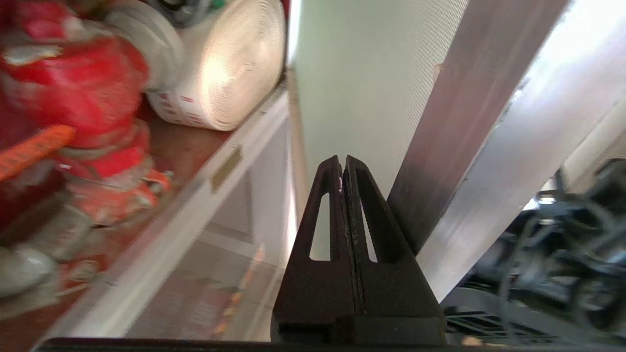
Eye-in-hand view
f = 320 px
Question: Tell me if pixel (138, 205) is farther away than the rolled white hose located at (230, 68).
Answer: No

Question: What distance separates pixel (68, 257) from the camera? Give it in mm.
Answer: 363 millimetres

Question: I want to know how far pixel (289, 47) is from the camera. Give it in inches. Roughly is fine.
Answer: 26 inches

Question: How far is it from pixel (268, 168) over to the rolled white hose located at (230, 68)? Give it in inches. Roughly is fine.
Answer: 11 inches

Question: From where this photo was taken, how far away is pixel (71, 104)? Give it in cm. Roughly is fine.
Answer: 29 centimetres

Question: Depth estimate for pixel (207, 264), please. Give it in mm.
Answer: 561 millimetres

